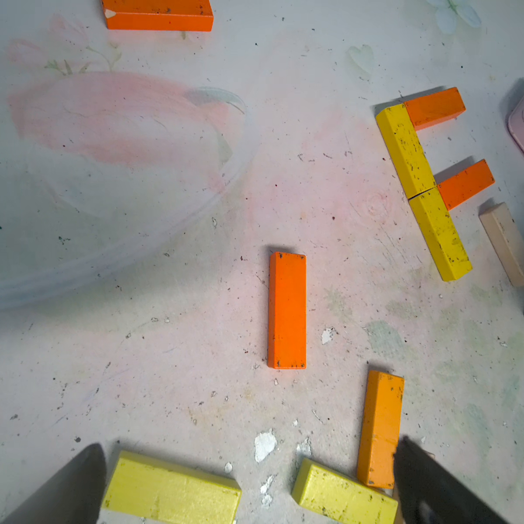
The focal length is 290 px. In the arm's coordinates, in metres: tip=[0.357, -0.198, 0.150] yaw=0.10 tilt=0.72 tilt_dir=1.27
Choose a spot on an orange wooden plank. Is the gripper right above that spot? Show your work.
Orange wooden plank: pixel (475, 179)
Where the gripper would land: (192, 381)
Offset right in the picture ≈ 0.300 m
Offset up in the picture ≈ 0.190 m
Picture right, in the arm's axes = (cos(yaw), sin(yaw)) = (cos(0.10), sin(0.10)) = (0.995, 0.100)
Picture up, in the arm's axes = (-sin(yaw), cos(yaw)) = (-0.100, 0.995)
Move = offset right × picture right + offset up × picture up = 0.300 × (0.995, 0.100) + 0.190 × (-0.100, 0.995) = (0.279, 0.219) m
Goal = tip + move = (0.357, -0.198) + (0.279, 0.219) = (0.636, 0.021) m
Distance to move = √(0.279² + 0.219²) = 0.355 m
Lined up (within 0.02 m)? 0.355 ≥ 0.02, so no
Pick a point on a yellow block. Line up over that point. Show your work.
Yellow block: pixel (158, 490)
Where the gripper would land: (192, 381)
Offset right in the picture ≈ -0.021 m
Offset up in the picture ≈ -0.062 m
Picture right, in the arm's axes = (cos(yaw), sin(yaw)) = (cos(0.10), sin(0.10)) = (0.995, 0.100)
Picture up, in the arm's axes = (-sin(yaw), cos(yaw)) = (-0.100, 0.995)
Move = offset right × picture right + offset up × picture up = -0.021 × (0.995, 0.100) + (-0.062) × (-0.100, 0.995) = (-0.015, -0.064) m
Goal = tip + move = (0.357, -0.198) + (-0.015, -0.064) = (0.342, -0.262) m
Distance to move = √((-0.015)² + (-0.064)²) = 0.066 m
Lined up already (within 0.02 m)? 0.066 ≥ 0.02, so no
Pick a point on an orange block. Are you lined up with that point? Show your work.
Orange block: pixel (286, 317)
Where the gripper would land: (192, 381)
Offset right in the picture ≈ 0.071 m
Offset up in the picture ≈ 0.045 m
Picture right, in the arm's axes = (cos(yaw), sin(yaw)) = (cos(0.10), sin(0.10)) = (0.995, 0.100)
Picture up, in the arm's axes = (-sin(yaw), cos(yaw)) = (-0.100, 0.995)
Move = offset right × picture right + offset up × picture up = 0.071 × (0.995, 0.100) + 0.045 × (-0.100, 0.995) = (0.066, 0.052) m
Goal = tip + move = (0.357, -0.198) + (0.066, 0.052) = (0.423, -0.146) m
Distance to move = √(0.066² + 0.052²) = 0.084 m
Lined up (within 0.02 m)? 0.084 ≥ 0.02, so no
